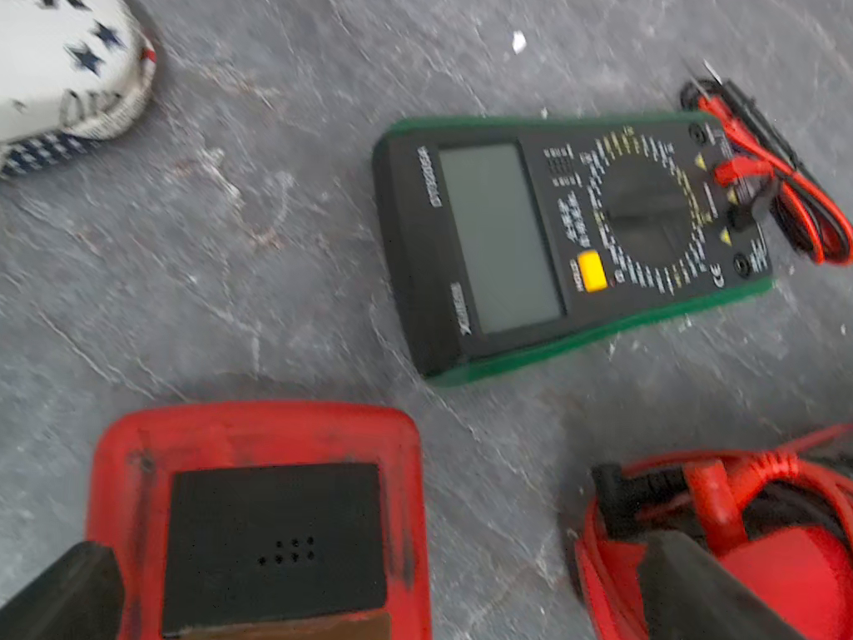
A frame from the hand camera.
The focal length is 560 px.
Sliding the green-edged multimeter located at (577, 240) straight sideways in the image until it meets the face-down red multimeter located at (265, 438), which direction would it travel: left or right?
Left
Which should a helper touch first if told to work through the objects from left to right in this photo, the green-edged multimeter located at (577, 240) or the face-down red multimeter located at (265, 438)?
The face-down red multimeter
